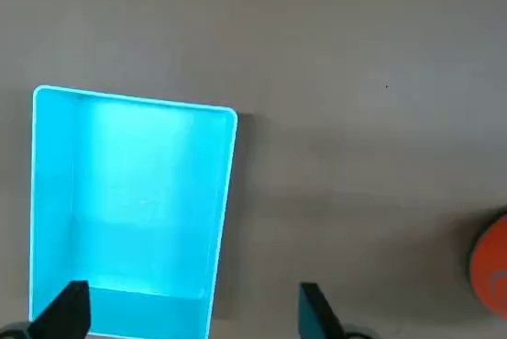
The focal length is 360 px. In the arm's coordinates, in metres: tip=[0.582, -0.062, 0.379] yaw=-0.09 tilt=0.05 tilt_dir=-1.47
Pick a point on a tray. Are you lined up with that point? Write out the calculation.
Tray: pixel (132, 195)
Going straight down, the gripper lands at: (211, 163)
Error right in the picture ~ -0.120 m
Error up in the picture ~ -0.049 m
Picture right, in the arm's axes = (cos(yaw), sin(yaw)) = (cos(-0.09), sin(-0.09)) = (0.996, -0.090)
Picture up, in the arm's axes = (-sin(yaw), cos(yaw)) = (0.090, 0.996)
Move = error right * picture right + error up * picture up = -0.120 * (0.996, -0.090) + (-0.049) * (0.090, 0.996) = (-0.124, -0.038) m
Target = tip + move = (0.582, -0.062) + (-0.124, -0.038) = (0.458, -0.100) m
Distance to move = sqrt((-0.124)**2 + (-0.038)**2) = 0.130 m
Lined up (within 0.02 m)? 0.130 >= 0.02, so no
